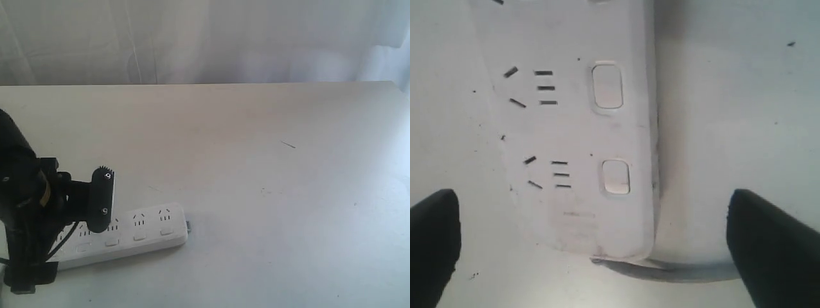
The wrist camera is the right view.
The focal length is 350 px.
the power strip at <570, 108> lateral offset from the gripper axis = Left 1 centimeter
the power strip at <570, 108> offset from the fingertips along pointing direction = 3 centimeters
